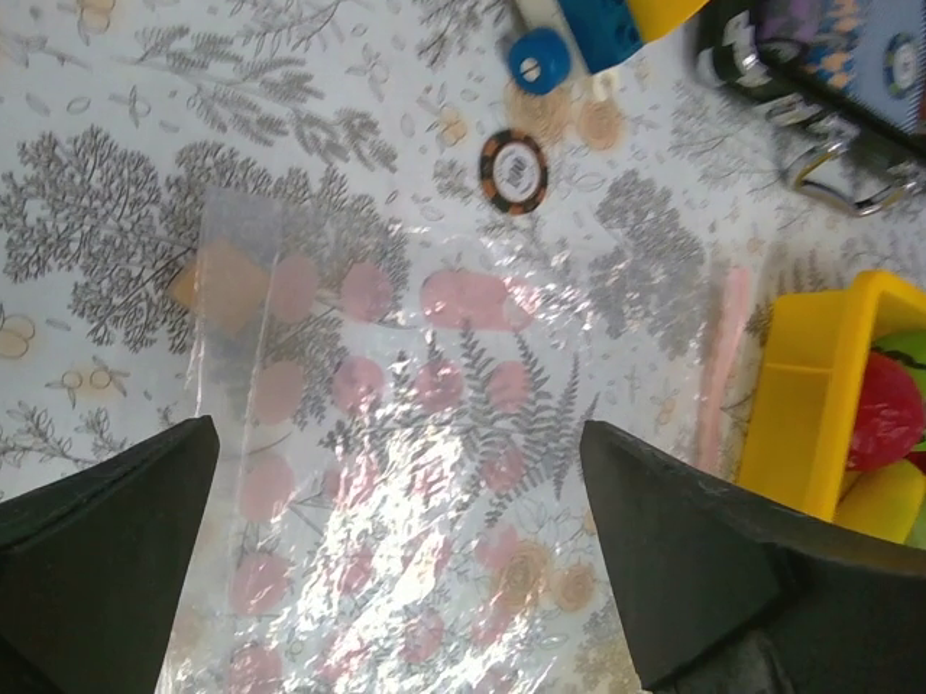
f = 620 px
**If a hand at the photo's centre reaches for the yellow tray at column 829, row 324, does it go right or left?
A. left B. right**
B. right

**In which direction, right or left, would the yellow tray at column 829, row 324 travel across the frame if it were brought toward the middle?
A. right B. left**
B. left

